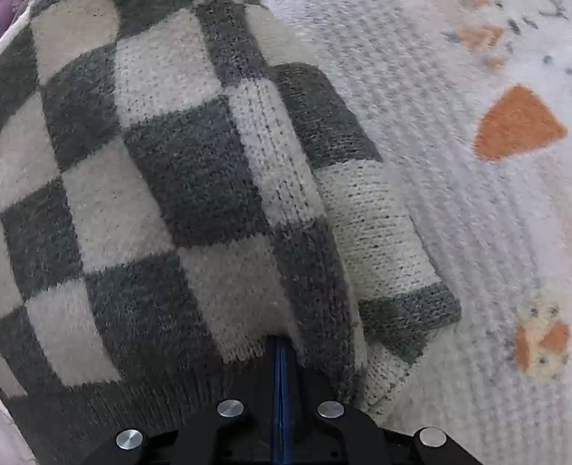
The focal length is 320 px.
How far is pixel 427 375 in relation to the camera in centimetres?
12.4

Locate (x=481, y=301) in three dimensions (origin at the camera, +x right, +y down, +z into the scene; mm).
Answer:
(87, 28, 122)

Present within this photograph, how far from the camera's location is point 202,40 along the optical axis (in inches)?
4.67

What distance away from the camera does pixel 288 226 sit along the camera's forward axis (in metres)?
0.105

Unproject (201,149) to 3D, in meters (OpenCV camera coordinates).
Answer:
(-0.030, -0.030, 0.110)

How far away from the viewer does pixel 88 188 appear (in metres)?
0.124

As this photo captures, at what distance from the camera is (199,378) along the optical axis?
0.380 feet

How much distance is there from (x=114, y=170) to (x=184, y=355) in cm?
8.2

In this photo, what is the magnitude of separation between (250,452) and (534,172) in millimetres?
149

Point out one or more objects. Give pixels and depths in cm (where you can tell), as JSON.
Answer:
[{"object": "grey-and-white checked knit sweater", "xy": [153, 176], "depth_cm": 11.7}, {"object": "printed bedsheet", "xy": [541, 160]}]

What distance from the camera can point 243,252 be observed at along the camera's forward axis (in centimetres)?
11.1

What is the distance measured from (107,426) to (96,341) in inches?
1.86

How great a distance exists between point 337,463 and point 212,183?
3.69 inches

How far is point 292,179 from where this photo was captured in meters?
0.106

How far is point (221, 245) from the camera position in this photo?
0.369 feet
